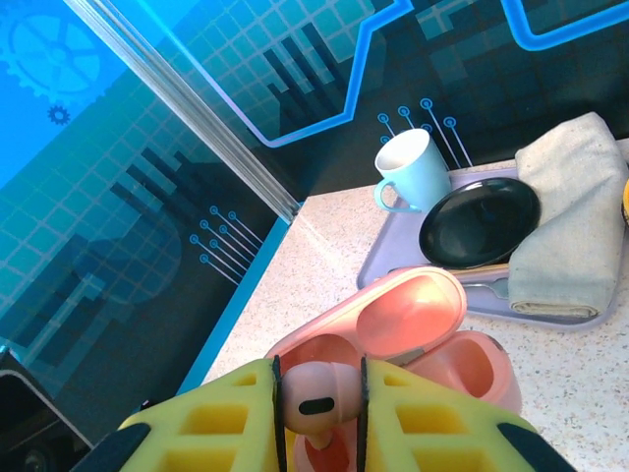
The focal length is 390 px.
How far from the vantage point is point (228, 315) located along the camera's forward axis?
29.93 inches

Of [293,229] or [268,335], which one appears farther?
[293,229]

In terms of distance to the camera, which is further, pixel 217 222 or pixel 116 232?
pixel 217 222

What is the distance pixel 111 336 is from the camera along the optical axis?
25.04 inches

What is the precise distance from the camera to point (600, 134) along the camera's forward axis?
0.417 metres

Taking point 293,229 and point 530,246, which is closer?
point 530,246

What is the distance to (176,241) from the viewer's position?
72.4 cm

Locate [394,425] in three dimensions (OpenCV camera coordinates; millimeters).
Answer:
(13, 30, 62)

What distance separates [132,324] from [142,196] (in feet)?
0.742

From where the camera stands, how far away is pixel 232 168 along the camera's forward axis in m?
0.809

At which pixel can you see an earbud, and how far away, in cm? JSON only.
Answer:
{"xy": [316, 385], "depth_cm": 8.0}

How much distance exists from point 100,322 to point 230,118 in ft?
1.424

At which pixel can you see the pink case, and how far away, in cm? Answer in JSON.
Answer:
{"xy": [412, 324], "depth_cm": 10.1}

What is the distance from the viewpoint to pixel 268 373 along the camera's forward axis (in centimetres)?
8.1

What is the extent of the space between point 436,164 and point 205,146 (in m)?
0.471

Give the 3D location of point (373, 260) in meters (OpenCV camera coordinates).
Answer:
(0.088, 0.030, 0.582)

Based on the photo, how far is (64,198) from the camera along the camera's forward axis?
1.972 ft

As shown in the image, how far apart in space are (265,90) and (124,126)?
257 mm

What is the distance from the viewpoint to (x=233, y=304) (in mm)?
774
